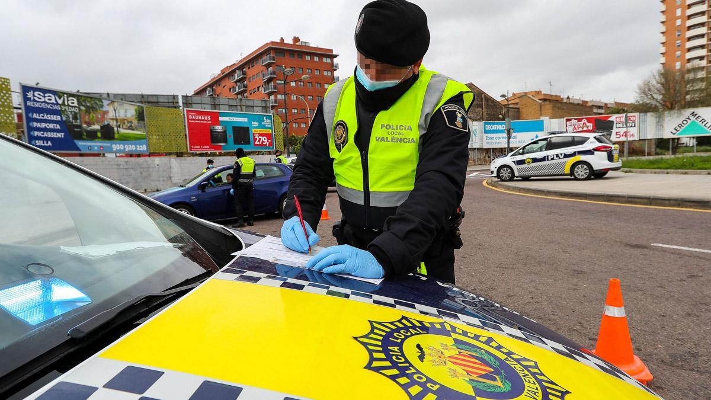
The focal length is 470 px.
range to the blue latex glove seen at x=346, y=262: 1.14 m
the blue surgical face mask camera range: 1.33 m
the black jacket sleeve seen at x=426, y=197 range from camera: 1.20 m
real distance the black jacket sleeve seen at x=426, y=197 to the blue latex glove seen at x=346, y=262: 0.26 m
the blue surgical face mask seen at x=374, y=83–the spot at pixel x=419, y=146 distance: 0.22 m
